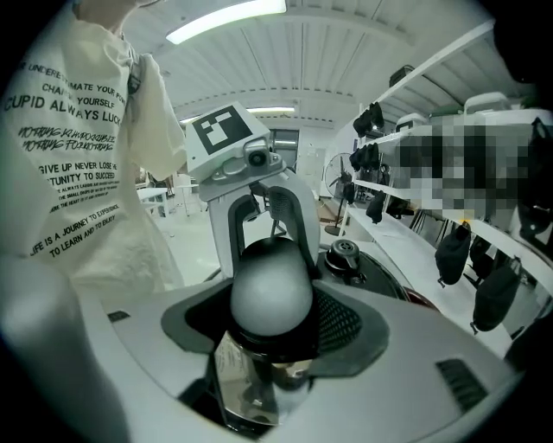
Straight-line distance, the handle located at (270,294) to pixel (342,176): 237 centimetres.
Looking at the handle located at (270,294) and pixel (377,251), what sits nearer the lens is the handle located at (270,294).
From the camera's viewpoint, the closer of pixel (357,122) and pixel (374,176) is pixel (357,122).
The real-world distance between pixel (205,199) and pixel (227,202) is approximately 3 centimetres.
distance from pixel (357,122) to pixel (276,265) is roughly 182 centimetres
